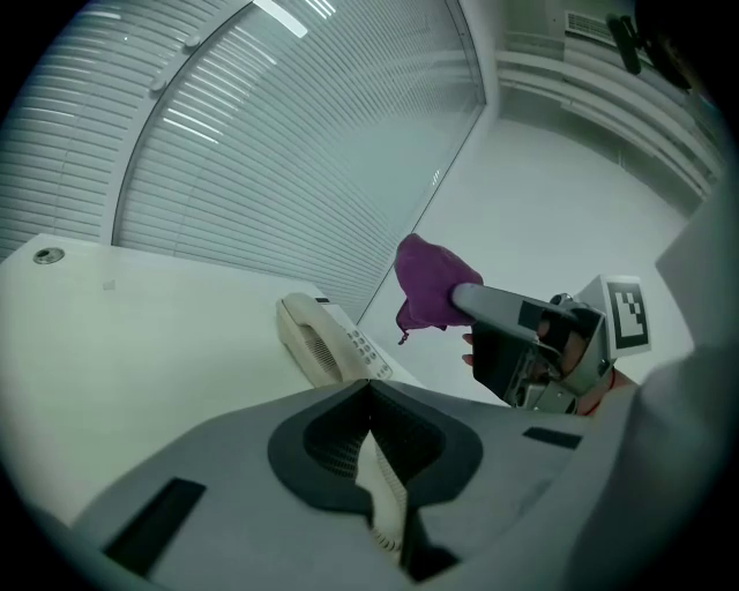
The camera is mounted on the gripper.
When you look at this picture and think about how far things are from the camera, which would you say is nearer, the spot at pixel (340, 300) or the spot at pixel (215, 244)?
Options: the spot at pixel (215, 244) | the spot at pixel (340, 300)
the spot at pixel (215, 244)
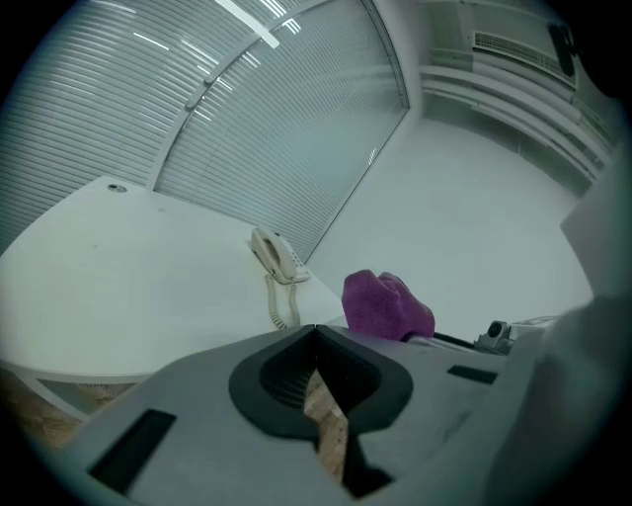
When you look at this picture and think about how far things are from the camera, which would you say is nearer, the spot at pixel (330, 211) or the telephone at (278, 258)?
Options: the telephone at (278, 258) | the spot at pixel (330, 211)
the telephone at (278, 258)
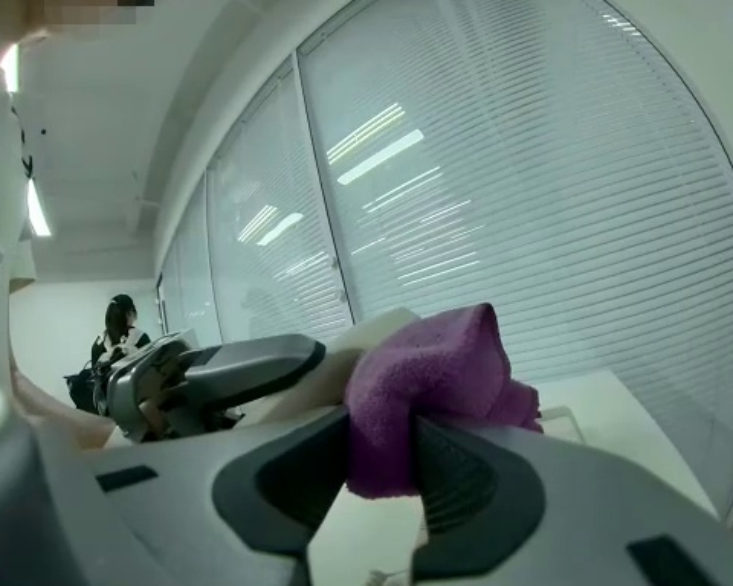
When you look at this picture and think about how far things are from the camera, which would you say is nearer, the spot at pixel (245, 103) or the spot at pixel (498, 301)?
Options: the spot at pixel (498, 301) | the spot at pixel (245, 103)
the spot at pixel (498, 301)
